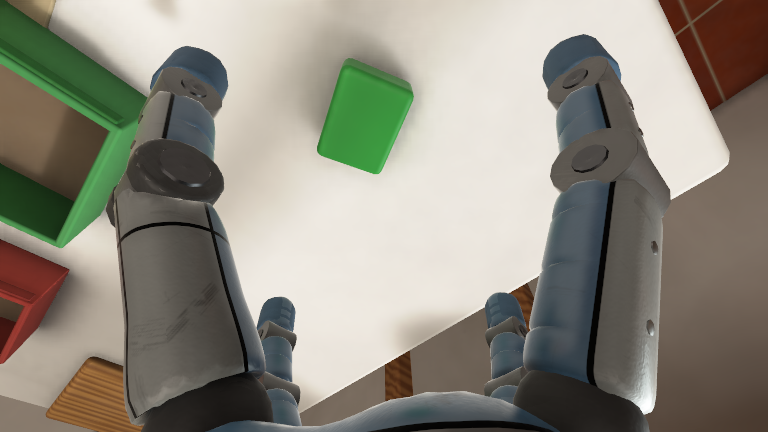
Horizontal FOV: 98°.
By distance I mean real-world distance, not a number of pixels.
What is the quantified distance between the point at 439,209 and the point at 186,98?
23.4 centimetres

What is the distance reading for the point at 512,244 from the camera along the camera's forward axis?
12.28 inches

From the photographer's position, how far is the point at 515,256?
0.321m

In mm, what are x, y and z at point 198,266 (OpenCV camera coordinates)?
(-28, 8, 50)

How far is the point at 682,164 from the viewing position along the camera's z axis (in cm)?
26.3

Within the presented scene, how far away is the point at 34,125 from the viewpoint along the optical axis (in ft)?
0.774

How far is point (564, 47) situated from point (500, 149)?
17.4 cm

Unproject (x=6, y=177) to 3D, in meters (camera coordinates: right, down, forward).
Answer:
(-0.284, -0.029, 0.251)

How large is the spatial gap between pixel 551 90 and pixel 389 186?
195mm

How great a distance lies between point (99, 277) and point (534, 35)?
0.437m

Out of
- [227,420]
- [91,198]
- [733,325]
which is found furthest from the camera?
[733,325]

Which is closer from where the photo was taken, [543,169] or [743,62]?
[543,169]

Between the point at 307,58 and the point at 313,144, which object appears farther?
the point at 313,144

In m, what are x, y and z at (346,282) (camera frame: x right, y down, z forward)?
(-0.038, 0.068, 0.341)

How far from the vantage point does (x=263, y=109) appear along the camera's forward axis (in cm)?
23.5

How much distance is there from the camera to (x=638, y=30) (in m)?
0.208

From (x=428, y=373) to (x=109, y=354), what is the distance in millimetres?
1075

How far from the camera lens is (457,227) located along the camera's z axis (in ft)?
0.982

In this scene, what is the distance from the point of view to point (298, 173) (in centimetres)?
26.6

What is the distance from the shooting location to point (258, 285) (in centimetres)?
34.3

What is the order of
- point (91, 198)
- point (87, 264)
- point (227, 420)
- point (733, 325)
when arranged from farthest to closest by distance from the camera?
point (733, 325), point (87, 264), point (91, 198), point (227, 420)

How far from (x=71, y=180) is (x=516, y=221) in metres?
0.367

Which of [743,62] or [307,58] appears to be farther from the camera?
[743,62]
